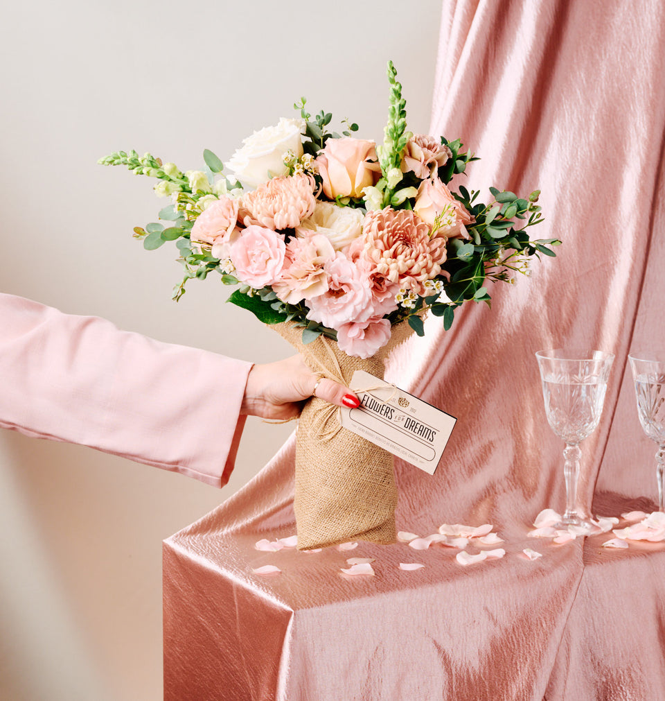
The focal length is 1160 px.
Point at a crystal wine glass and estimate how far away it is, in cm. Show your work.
Pixel: (573, 410)
Edge pixels: (572, 525), (575, 353)
Apparent size = √((575 − 572)² + (525 − 353)²) = 172 px
Actual size ≈ 19.3 cm
Distance = focal length × actual size / apparent size = 1160 × 19.3 / 172 = 130.2 cm
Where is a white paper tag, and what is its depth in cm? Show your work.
Pixel: (397, 422)
Edge pixels: (350, 385), (442, 450)
Apparent size = √((442 − 350)² + (450 − 385)²) = 113 px
Actual size ≈ 11.3 cm
Distance = focal length × actual size / apparent size = 1160 × 11.3 / 113 = 116.0 cm
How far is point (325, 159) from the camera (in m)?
1.120
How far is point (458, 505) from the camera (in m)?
1.419
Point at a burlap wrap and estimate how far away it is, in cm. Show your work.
Pixel: (340, 456)
Edge pixels: (332, 340), (346, 540)
Apparent size = √((346 − 332)² + (540 − 340)²) = 200 px
Actual size ≈ 20.6 cm
Distance = focal length × actual size / apparent size = 1160 × 20.6 / 200 = 119.5 cm
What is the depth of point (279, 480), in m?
1.466
